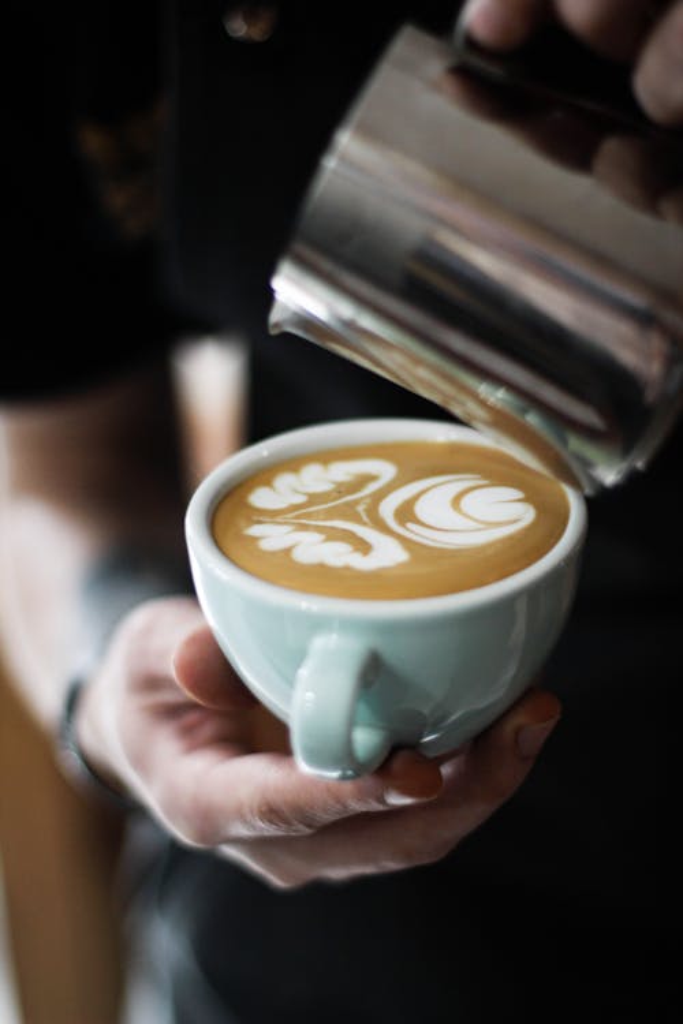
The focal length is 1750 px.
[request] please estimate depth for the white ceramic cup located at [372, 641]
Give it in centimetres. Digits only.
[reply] 40.5
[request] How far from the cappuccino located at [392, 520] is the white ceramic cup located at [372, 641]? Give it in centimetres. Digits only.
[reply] 6.0
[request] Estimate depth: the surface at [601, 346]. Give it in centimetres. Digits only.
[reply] 41.5
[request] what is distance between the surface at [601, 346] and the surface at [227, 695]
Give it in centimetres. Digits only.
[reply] 13.8
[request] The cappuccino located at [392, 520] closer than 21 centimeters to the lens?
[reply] no
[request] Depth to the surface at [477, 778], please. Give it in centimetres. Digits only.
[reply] 43.7
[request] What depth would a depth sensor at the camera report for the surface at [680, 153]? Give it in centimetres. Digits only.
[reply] 44.0
